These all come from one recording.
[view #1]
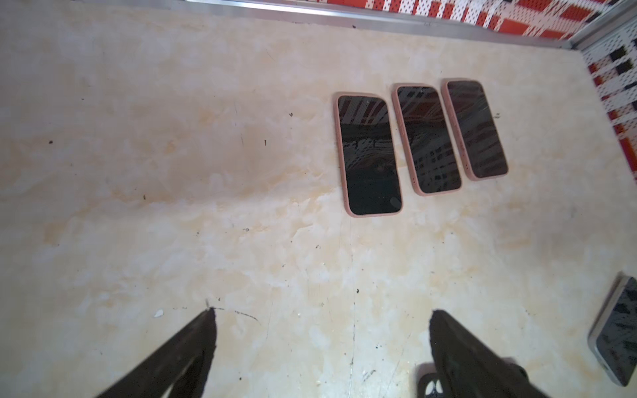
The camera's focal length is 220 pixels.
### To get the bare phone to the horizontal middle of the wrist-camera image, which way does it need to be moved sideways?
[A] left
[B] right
A

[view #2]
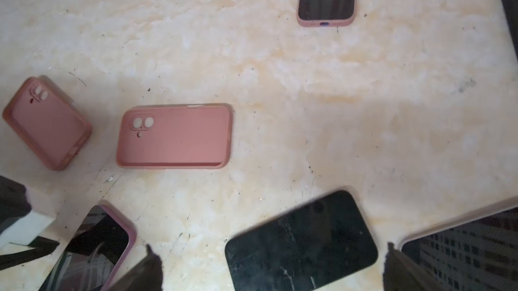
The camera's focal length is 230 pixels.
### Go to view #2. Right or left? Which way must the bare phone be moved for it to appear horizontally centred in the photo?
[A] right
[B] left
A

